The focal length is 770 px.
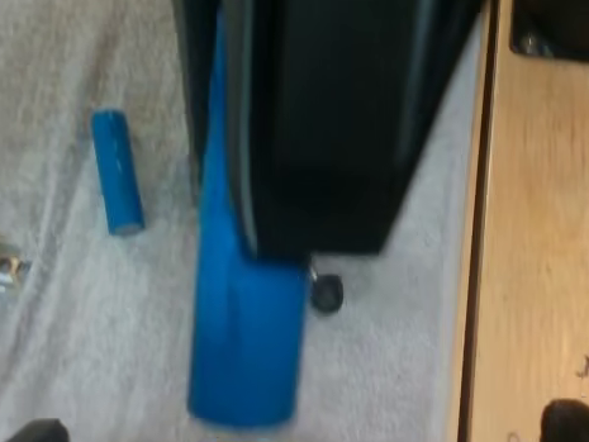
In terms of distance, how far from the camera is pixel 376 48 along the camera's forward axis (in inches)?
3.21

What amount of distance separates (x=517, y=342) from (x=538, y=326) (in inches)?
0.54

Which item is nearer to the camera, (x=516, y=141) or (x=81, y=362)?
(x=81, y=362)

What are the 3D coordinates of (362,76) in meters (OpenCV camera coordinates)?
(0.007, -0.016, 0.083)

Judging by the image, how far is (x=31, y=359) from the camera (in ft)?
1.185

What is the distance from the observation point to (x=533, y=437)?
35.7 centimetres

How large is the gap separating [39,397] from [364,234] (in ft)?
0.978

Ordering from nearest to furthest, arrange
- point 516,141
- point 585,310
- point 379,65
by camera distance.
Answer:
point 379,65 → point 585,310 → point 516,141

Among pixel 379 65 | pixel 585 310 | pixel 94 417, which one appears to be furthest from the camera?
pixel 585 310

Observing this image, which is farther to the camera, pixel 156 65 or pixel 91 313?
pixel 156 65

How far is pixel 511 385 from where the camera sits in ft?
1.195

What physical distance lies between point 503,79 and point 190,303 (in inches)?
8.16

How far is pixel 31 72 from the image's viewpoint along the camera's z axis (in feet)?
1.364

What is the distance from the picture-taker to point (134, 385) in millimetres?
359

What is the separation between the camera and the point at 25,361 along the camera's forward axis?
361 millimetres

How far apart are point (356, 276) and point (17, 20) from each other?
0.771 ft

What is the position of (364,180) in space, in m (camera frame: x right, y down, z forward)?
(0.008, -0.005, 0.092)

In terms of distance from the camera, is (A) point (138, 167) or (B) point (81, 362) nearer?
(B) point (81, 362)

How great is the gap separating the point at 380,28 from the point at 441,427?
0.305m

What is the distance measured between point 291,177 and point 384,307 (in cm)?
28.9

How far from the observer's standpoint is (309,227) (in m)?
0.098

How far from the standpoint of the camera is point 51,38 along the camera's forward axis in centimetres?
42.4

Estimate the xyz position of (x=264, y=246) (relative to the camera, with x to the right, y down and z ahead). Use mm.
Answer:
(-4, 3, 101)
